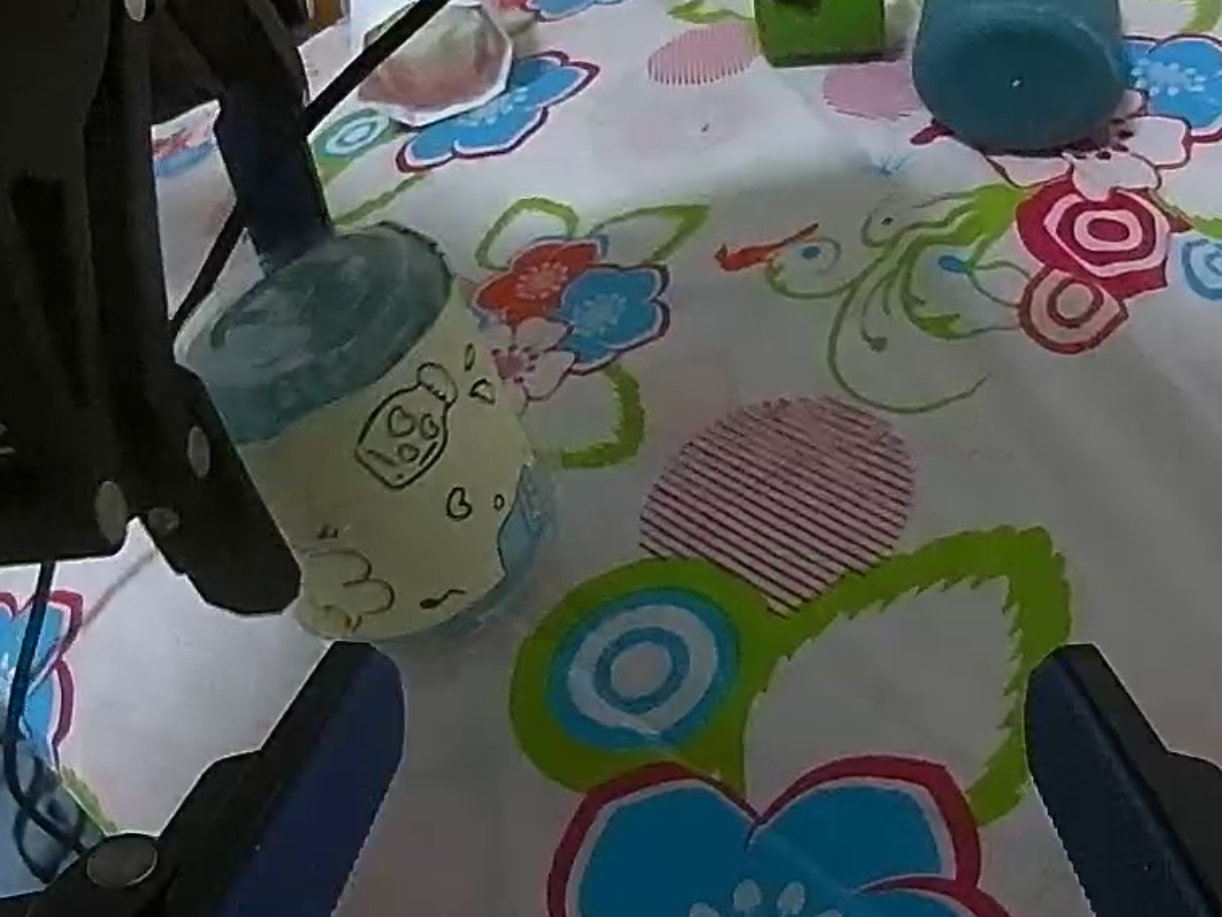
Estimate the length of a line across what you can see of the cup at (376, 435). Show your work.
Real size ~ 8.0 cm
Edge pixels: (303, 253), (452, 622)
Size in the image = sqrt((452 - 303)**2 + (622 - 253)**2) = 398 px
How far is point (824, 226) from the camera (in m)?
0.284
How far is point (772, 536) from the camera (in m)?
0.208
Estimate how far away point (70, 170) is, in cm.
9.5
